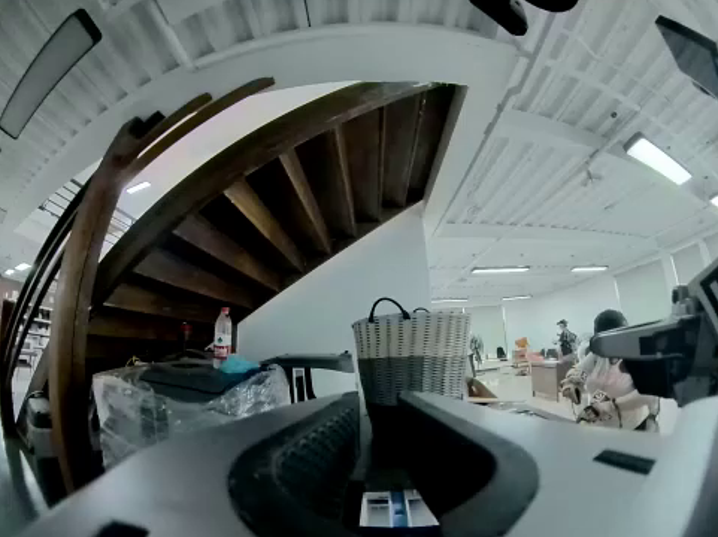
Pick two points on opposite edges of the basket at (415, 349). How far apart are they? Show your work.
Physical size ≈ 36.9 cm
Edge pixels: (357, 350), (466, 350)
Size in pixels = 466 − 357 = 109 px
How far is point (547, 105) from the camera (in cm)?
114.4
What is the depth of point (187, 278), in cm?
110.4
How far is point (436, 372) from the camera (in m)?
0.657
